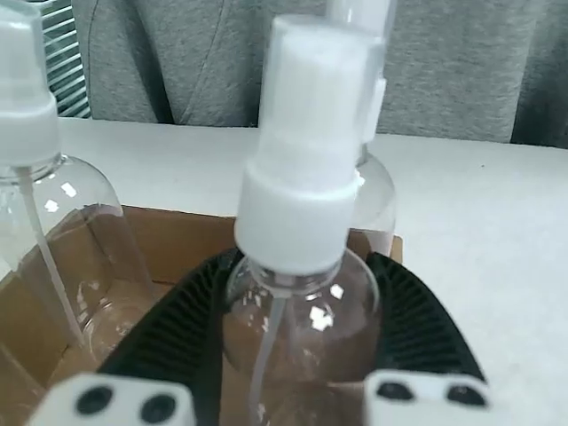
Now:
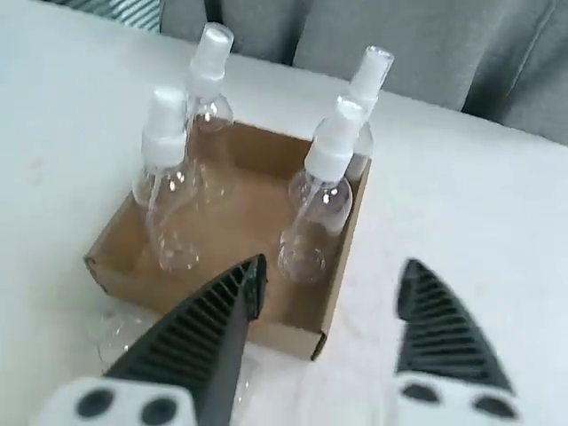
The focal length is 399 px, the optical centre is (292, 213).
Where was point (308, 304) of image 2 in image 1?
out of view
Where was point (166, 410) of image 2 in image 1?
on the gripper
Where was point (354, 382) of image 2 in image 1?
out of view
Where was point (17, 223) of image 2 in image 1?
out of view
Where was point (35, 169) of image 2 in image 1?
out of view
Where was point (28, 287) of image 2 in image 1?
out of view
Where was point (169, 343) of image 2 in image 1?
on the gripper
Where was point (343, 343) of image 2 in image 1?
out of view
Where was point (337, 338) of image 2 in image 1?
out of view
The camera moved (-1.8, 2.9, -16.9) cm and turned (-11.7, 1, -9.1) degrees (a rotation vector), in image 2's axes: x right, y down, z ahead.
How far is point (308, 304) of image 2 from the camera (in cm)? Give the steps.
Same point in image 1: out of view, so can't triangulate
Estimated depth ~ 33.5 cm
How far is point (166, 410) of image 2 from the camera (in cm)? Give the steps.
Same point in image 1: it moves with the camera, so can't triangulate
Estimated depth ~ 7.4 cm
